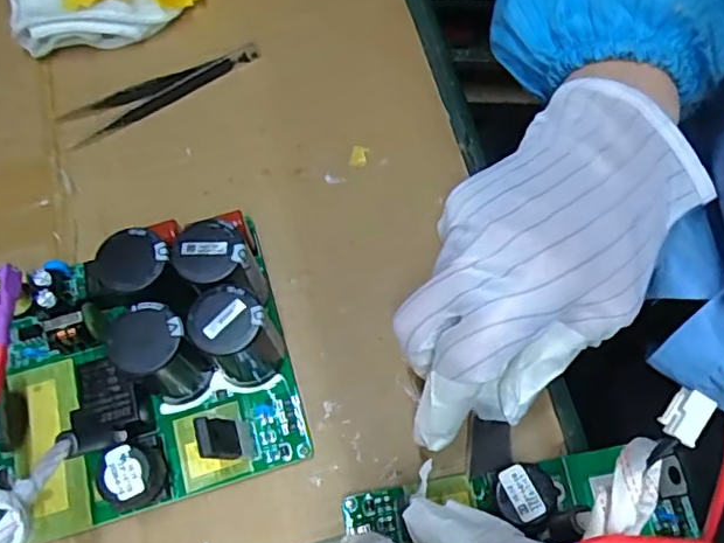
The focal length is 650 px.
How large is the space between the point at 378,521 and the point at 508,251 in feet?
0.39

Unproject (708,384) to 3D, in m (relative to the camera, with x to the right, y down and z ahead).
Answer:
(0.189, 0.062, 0.343)

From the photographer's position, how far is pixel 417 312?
0.814 ft

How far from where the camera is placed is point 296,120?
350 mm

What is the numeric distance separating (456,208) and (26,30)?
0.856 ft

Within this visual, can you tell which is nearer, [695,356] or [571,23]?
[571,23]

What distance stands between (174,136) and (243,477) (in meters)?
0.18

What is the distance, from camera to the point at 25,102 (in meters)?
0.37

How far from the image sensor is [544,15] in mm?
290

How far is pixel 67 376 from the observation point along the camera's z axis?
30.0 cm

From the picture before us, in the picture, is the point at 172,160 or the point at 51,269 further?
the point at 172,160

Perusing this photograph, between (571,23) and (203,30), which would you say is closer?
(571,23)

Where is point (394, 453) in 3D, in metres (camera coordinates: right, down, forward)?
(0.014, 0.078, 0.275)

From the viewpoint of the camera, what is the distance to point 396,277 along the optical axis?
30.9cm

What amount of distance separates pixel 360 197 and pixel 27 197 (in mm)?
171

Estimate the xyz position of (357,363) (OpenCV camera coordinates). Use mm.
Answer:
(-2, 42, 294)

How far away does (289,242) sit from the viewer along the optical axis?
322 millimetres

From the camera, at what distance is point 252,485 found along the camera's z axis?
274 millimetres

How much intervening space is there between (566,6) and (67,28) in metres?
0.26

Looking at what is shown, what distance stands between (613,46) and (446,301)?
0.13 meters

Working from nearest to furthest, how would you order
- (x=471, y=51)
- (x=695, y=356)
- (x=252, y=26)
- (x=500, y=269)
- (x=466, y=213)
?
1. (x=500, y=269)
2. (x=466, y=213)
3. (x=695, y=356)
4. (x=252, y=26)
5. (x=471, y=51)

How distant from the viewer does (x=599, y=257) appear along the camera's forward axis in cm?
23.6

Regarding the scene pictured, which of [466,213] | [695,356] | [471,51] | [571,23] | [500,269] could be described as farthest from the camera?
[471,51]
